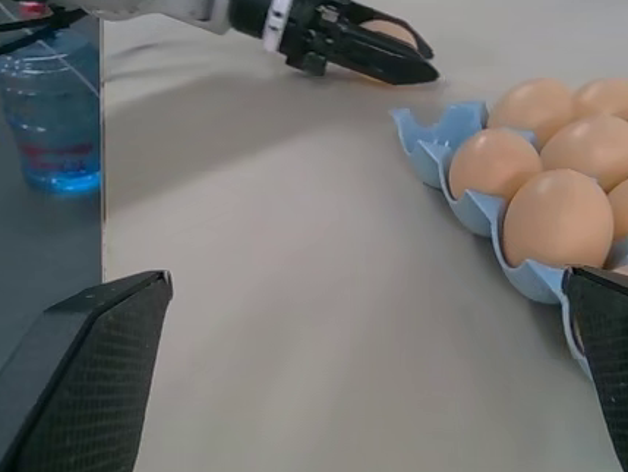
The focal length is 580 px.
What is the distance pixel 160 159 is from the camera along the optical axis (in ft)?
1.056

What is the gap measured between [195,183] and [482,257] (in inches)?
5.88

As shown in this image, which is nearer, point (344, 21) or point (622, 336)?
point (622, 336)

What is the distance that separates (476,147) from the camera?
25.4 centimetres

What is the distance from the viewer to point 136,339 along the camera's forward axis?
0.287ft

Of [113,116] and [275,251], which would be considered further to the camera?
[113,116]

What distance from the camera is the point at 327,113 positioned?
1.237ft

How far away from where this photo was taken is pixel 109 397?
7.6 cm

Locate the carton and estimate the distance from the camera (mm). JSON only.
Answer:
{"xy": [431, 132], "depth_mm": 306}

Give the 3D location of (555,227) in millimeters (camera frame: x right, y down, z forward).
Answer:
(90, -3, 212)

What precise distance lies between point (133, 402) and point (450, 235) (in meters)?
0.216

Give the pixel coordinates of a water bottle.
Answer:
(54,112)

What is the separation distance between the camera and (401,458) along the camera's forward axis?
0.605 feet

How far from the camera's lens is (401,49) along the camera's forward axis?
1.235ft

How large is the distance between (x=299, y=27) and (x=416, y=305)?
0.669ft

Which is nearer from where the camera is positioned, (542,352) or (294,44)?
(542,352)

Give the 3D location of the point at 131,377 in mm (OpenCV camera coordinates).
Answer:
(-26, 20, 85)

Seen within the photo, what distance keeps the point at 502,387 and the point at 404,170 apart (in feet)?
0.493

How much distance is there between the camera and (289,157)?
331 millimetres
